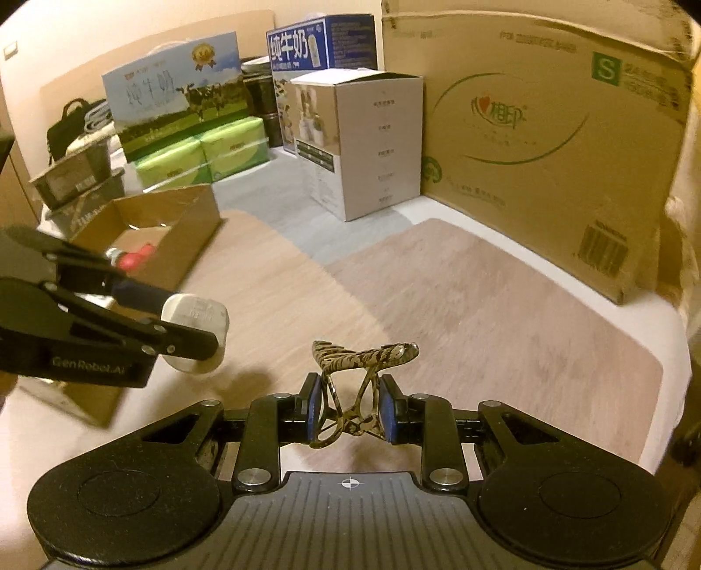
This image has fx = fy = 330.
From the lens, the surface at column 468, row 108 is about 12.6 inches away.
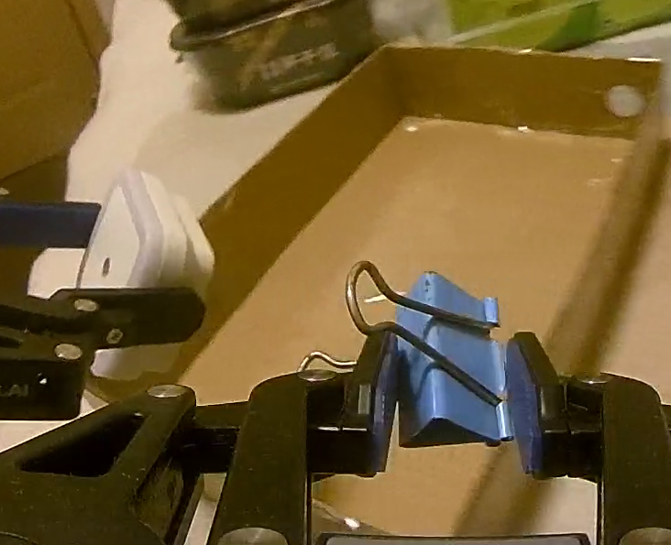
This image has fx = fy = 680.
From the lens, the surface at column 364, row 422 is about 3.8 inches away.
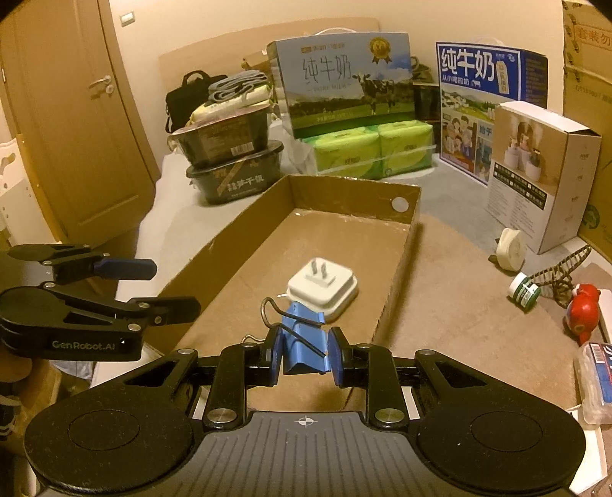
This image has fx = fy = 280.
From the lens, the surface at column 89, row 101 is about 41.9 inches away.
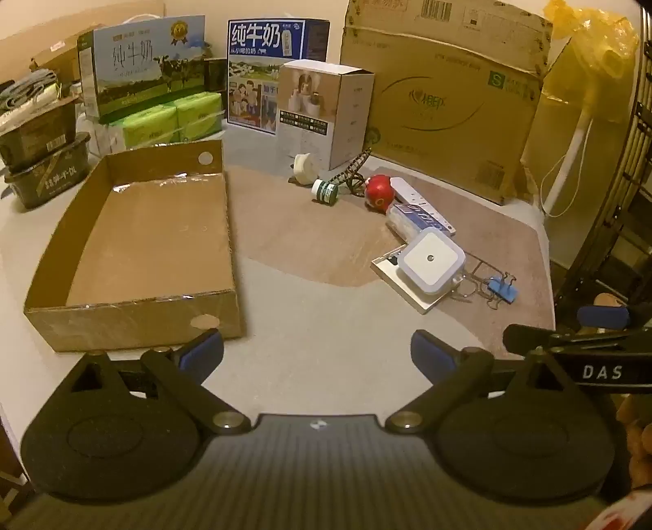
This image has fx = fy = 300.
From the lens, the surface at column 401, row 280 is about 13.7 inches away.
